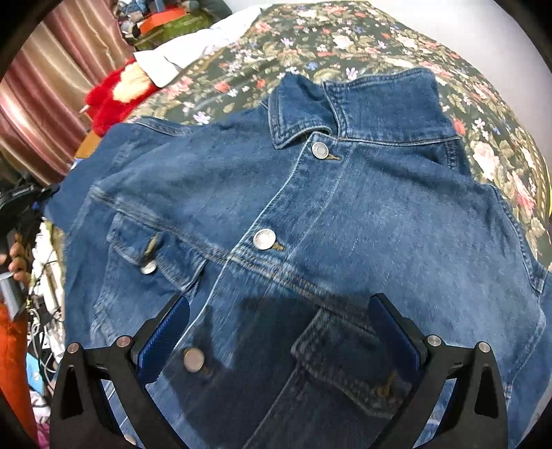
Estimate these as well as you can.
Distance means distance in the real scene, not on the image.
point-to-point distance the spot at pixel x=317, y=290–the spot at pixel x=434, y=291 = 81 mm
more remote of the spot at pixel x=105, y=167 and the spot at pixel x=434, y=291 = the spot at pixel x=105, y=167
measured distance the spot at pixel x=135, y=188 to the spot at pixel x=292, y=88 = 203 mm
